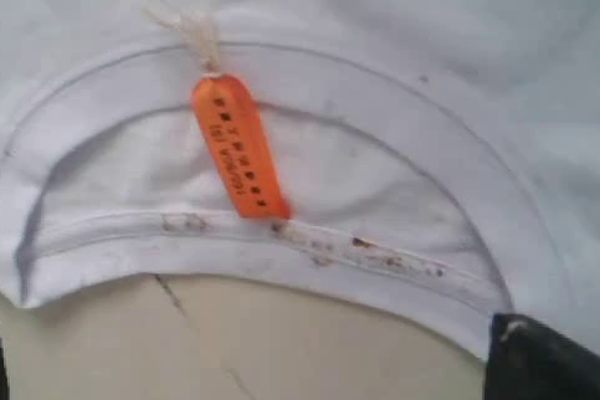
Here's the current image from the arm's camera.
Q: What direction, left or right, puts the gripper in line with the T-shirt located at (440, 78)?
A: Confirmed: right.
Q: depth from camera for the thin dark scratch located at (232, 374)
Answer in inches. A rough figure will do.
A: The depth is 9 inches.
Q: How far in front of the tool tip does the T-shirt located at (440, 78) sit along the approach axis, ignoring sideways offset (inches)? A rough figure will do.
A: 3 inches more.
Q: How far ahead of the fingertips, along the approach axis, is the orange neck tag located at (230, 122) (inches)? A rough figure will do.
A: 3 inches along the approach axis.
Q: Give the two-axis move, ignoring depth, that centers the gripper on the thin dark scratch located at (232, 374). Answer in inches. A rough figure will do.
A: 0 inches left and 3 inches down, then it's aligned.
